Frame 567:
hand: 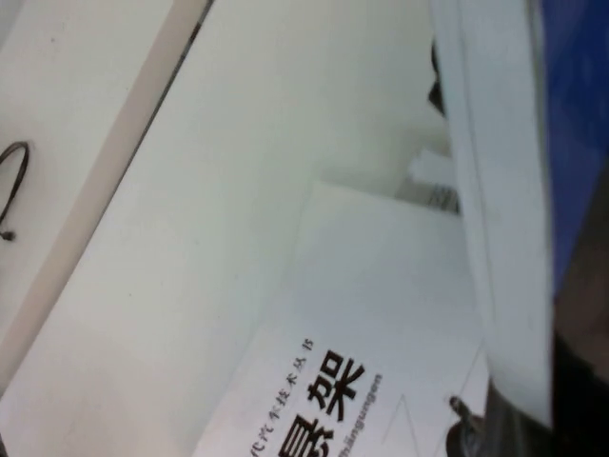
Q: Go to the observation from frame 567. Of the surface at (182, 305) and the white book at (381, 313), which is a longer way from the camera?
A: The surface at (182, 305)
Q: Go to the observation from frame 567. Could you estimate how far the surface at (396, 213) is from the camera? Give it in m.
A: 0.238 m
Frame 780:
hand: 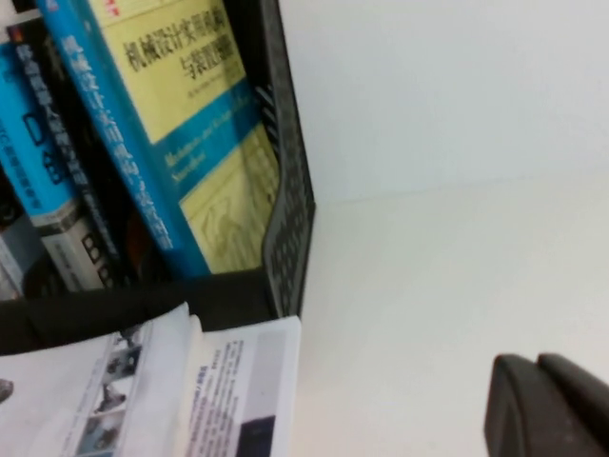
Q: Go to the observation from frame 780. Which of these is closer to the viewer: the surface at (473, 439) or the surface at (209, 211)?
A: The surface at (473, 439)
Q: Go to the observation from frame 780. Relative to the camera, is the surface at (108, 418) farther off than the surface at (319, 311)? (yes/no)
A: No
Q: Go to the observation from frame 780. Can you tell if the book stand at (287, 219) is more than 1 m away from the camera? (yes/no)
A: No
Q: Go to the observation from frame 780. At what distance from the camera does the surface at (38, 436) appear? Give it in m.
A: 0.313 m
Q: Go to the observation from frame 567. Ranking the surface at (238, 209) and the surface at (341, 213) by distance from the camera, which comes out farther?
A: The surface at (238, 209)
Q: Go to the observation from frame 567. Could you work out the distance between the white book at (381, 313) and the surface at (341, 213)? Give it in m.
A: 0.053 m
